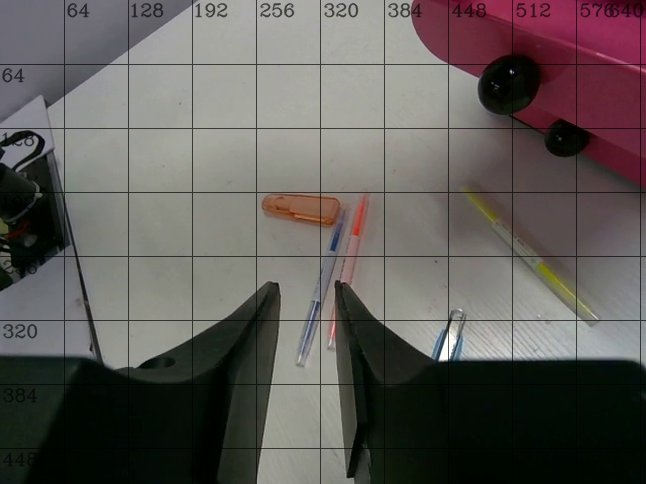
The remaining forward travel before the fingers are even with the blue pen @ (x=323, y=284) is 11.1 cm.
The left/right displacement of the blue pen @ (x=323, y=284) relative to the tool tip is 0.6 cm to the right.
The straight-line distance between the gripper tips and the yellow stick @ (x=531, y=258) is 22.2 cm.
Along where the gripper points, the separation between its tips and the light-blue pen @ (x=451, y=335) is 5.3 cm.
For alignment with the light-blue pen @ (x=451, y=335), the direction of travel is right.
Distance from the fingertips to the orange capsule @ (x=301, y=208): 24.1 cm.
